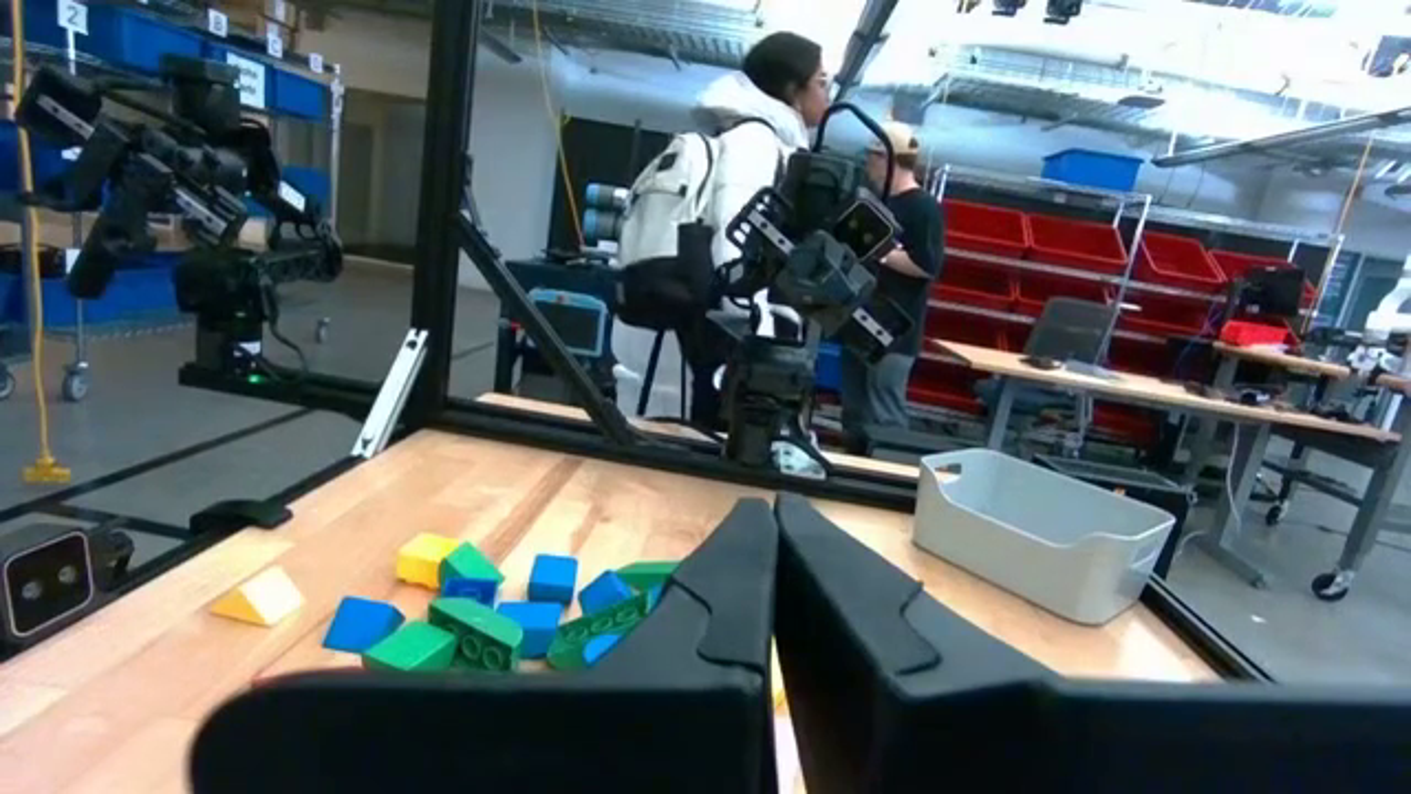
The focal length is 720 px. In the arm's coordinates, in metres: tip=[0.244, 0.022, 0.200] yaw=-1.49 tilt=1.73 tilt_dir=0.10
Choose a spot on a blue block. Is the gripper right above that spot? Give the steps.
Blue block: pixel (364, 618)
Where the gripper would land: below the image
Offset right in the image ≈ -0.189 m
Offset up in the image ≈ 0.276 m
Image right, in the arm's axes = (cos(yaw), sin(yaw)) = (cos(-1.49), sin(-1.49)) = (0.081, -0.997)
Image up, in the arm's axes = (-sin(yaw), cos(yaw)) = (0.997, 0.081)
Move = offset right × image right + offset up × image up = -0.189 × (0.081, -0.997) + 0.276 × (0.997, 0.081) = (0.260, 0.211) m
New position = tip + move = (0.244, 0.022) + (0.260, 0.211) = (0.504, 0.233) m
Distance to move = √(0.260² + 0.211²) = 0.335 m
Lined up (within 0.02 m)? 0.335 ≥ 0.02, so no
